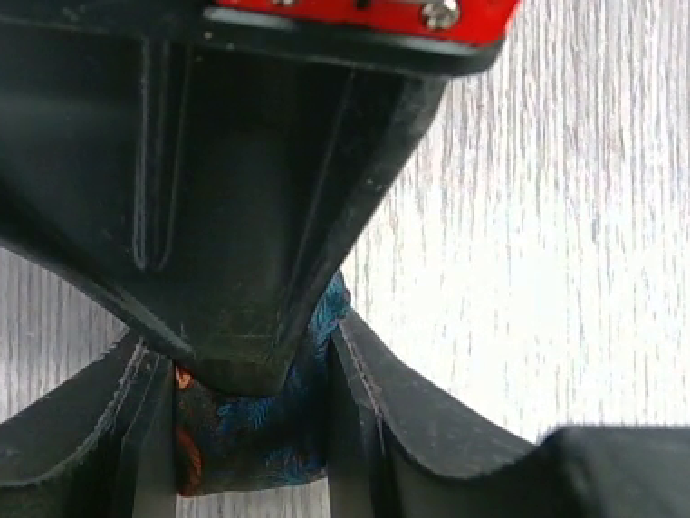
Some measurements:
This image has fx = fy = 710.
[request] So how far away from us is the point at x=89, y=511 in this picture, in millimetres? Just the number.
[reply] 61
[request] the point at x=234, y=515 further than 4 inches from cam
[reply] Yes
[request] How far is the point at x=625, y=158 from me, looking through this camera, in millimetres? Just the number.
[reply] 166
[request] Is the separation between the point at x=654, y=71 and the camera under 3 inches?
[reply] No
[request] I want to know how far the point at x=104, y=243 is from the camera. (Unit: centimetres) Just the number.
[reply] 8.5
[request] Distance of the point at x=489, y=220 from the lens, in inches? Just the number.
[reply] 6.4
